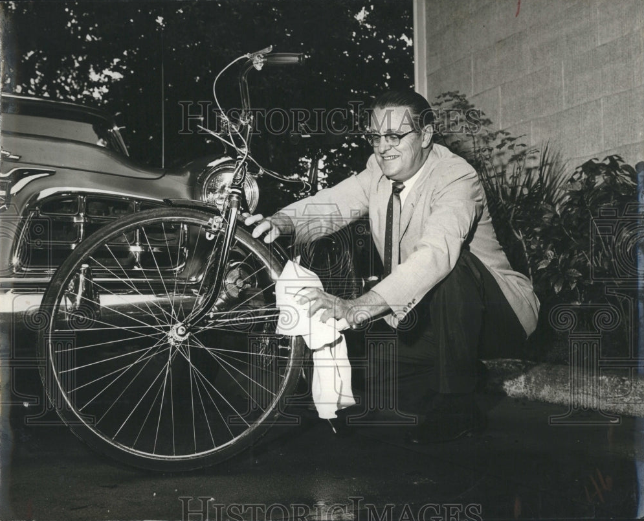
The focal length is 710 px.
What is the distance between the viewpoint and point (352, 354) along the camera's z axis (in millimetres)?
2082

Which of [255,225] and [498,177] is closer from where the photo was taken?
[255,225]

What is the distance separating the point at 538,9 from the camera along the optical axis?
98.1 inches

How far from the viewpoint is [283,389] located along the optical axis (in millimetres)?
2059

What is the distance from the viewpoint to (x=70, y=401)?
6.47ft

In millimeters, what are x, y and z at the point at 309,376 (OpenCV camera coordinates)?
(-37, 349, 2129)

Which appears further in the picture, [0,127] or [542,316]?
[542,316]

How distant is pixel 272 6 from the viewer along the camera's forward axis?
2.04 m

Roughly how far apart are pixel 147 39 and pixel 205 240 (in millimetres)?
581

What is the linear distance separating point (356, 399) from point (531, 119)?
1.12m

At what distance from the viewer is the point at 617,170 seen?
8.68 ft

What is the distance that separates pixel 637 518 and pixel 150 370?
1.36 meters

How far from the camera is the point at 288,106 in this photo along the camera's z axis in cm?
199

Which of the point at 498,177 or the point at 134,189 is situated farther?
the point at 498,177

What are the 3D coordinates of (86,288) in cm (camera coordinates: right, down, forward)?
(-65, 8, 197)

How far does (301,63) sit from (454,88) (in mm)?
593

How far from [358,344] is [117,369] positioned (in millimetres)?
697

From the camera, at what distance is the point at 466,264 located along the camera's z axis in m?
2.11

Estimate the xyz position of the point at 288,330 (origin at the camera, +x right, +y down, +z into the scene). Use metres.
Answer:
(-0.09, 0.20, 2.02)

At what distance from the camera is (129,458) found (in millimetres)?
1969

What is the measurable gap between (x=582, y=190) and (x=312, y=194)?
3.56ft
